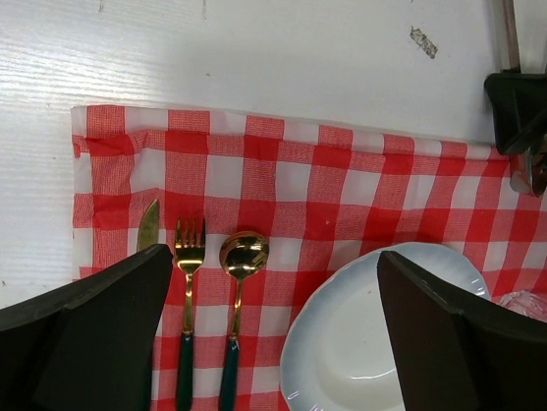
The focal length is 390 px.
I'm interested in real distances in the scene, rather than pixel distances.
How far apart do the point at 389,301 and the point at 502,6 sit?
0.306 m

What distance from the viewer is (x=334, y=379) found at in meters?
0.358

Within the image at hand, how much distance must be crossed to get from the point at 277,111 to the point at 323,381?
0.240m

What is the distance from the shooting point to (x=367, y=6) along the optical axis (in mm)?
290

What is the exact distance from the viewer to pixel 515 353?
0.064 metres

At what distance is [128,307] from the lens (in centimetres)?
10.7

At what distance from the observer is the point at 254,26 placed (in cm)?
27.5

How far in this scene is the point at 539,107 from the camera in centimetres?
27.4

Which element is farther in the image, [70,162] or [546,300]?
[546,300]

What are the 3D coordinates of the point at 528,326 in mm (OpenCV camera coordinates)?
(51, 24, 74)

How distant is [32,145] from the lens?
0.262 metres

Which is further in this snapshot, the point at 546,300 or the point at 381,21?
the point at 546,300

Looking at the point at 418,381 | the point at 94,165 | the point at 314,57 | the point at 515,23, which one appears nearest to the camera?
the point at 418,381

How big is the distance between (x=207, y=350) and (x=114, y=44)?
0.249 meters

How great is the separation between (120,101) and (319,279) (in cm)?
21.1

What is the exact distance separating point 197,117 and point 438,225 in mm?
232

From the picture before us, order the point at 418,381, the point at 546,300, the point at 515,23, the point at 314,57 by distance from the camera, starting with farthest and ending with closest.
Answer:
the point at 546,300, the point at 515,23, the point at 314,57, the point at 418,381

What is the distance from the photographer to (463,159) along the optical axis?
333 millimetres

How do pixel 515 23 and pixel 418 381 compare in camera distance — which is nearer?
pixel 418 381

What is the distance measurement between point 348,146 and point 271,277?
0.411 ft

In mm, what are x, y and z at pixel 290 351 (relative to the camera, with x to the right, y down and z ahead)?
(14, 119, 312)

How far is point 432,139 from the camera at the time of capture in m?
0.333

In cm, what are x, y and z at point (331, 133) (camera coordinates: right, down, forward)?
(4.5, -5.6, 30.1)
